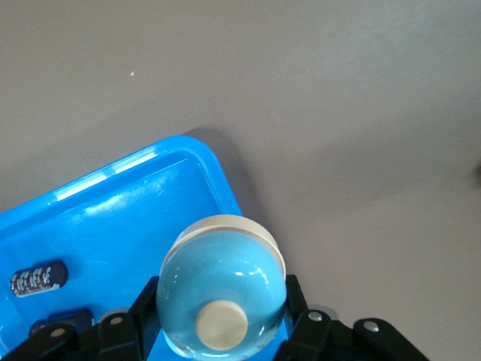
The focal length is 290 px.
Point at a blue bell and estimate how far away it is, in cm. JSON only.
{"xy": [222, 294], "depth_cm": 11.4}
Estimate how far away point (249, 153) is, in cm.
27.8
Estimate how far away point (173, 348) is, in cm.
12.5
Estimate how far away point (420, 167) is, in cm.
26.3
